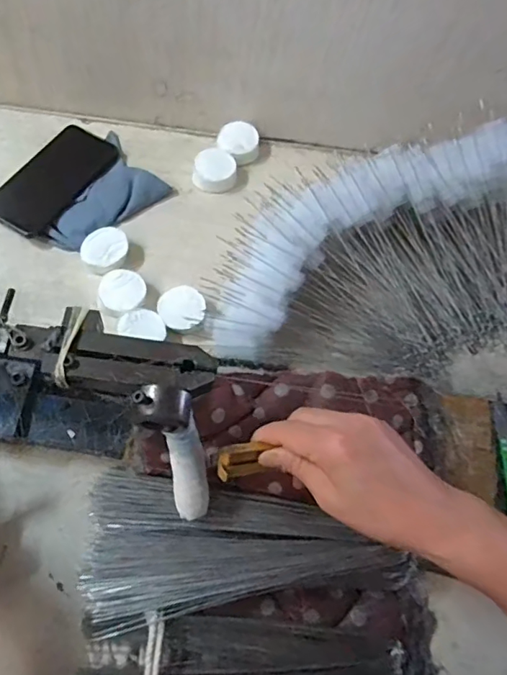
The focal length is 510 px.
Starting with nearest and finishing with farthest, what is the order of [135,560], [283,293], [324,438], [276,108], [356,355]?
1. [324,438]
2. [135,560]
3. [283,293]
4. [356,355]
5. [276,108]

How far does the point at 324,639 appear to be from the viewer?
0.44m

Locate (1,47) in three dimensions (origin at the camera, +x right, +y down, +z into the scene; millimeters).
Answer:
(-287, -333, 533)

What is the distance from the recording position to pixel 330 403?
0.45 m

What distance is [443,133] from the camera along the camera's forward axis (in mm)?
602

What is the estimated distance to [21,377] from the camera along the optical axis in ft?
1.39

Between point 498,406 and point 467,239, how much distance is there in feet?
0.57

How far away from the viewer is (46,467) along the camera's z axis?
452 millimetres

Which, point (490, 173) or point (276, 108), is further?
point (276, 108)

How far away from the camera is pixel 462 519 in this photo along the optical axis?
0.32 meters

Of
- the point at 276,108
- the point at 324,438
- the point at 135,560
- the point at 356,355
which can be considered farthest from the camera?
the point at 276,108

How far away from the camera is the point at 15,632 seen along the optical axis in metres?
0.40

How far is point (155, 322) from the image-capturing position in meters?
0.50

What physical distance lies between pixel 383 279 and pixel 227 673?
1.233 feet

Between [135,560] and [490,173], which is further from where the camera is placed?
[490,173]

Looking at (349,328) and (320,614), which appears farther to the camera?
(349,328)

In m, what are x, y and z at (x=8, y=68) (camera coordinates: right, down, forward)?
(-0.290, -0.319, 0.555)

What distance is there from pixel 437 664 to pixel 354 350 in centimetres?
26.9

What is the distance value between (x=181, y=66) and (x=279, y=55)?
106 millimetres

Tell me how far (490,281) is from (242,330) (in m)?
0.27

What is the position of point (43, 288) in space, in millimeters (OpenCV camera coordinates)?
(-225, -53, 516)

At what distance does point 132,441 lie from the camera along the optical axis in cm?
42.2

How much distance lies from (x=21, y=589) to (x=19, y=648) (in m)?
0.04
